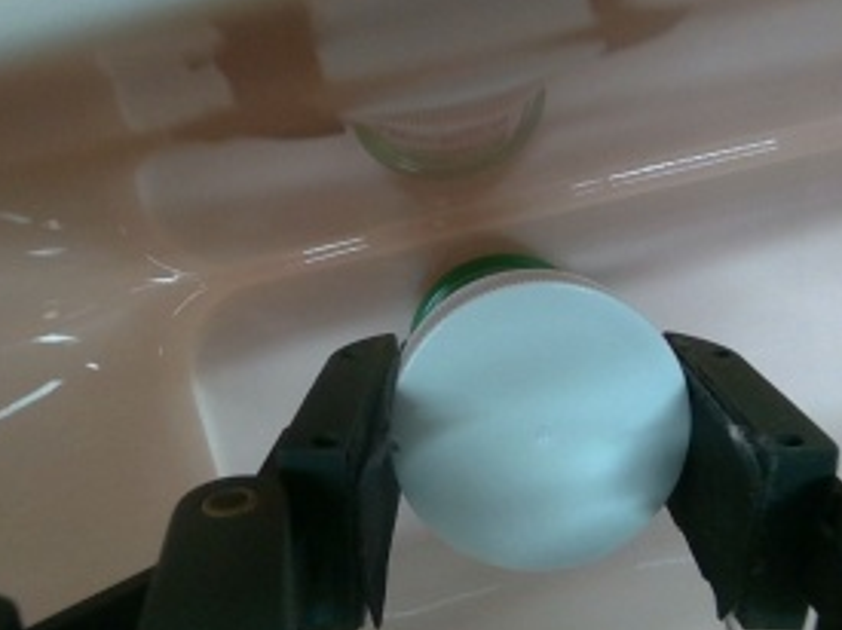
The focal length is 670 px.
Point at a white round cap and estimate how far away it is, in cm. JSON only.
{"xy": [540, 402], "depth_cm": 8.8}
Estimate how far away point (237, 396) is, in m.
0.147
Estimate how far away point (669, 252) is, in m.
0.143
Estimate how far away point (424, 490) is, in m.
0.091
